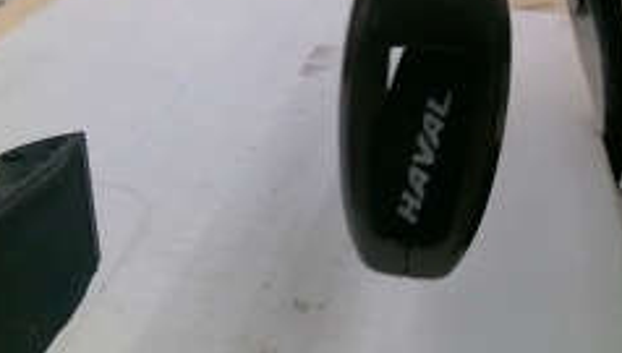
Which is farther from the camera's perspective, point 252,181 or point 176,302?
point 252,181

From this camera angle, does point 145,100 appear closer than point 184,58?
Yes

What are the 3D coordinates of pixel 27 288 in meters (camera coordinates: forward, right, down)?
(0.071, -0.035, 0.014)

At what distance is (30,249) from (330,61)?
0.409m

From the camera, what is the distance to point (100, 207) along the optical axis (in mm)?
336

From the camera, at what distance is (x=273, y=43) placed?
0.487 metres

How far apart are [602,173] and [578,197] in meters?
0.032

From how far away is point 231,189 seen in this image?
1.138 feet

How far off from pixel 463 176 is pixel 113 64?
0.391 m

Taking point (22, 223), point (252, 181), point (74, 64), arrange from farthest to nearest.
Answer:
point (74, 64) → point (252, 181) → point (22, 223)

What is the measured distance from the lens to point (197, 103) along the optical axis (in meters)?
0.418

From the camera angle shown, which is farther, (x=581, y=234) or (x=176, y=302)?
(x=581, y=234)

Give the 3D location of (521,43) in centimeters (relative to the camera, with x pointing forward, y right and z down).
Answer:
(48.7, 18.4, -11.7)

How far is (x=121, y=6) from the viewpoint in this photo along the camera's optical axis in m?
0.544

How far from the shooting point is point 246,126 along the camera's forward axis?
1.298 feet

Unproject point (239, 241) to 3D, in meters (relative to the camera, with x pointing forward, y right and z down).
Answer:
(0.316, -0.039, 0.035)

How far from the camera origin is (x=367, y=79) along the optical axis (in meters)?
0.132

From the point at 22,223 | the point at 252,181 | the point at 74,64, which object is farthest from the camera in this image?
the point at 74,64

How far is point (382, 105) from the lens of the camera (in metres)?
0.134

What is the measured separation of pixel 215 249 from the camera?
0.312 m

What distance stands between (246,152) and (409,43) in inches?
10.07

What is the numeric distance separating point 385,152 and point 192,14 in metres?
0.439

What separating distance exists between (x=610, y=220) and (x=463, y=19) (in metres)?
0.253
